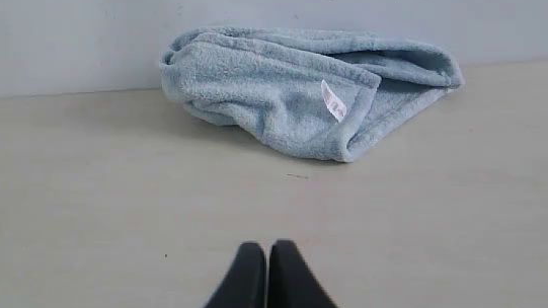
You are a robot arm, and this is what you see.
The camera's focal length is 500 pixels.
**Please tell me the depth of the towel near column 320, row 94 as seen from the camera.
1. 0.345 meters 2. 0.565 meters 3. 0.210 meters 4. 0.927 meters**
2. 0.565 meters

